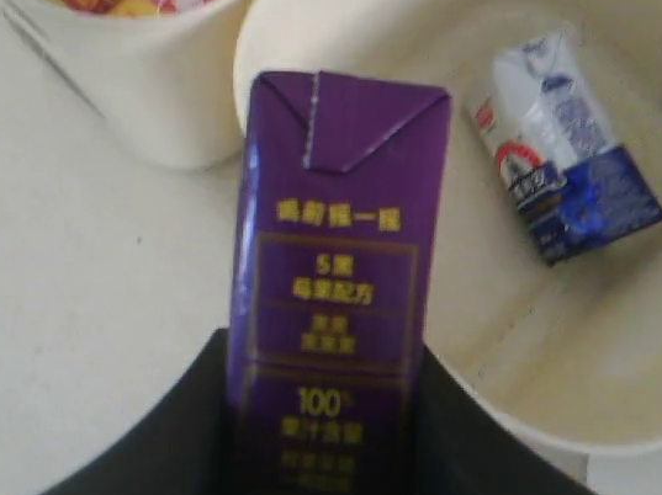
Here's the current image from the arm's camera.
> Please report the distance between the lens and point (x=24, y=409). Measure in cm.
28.9 cm
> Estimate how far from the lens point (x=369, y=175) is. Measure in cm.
8.4 cm
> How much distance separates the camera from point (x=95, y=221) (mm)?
312 mm
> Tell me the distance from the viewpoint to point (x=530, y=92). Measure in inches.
11.6 in
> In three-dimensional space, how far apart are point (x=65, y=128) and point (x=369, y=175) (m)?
0.285 m
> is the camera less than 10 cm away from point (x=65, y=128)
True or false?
false
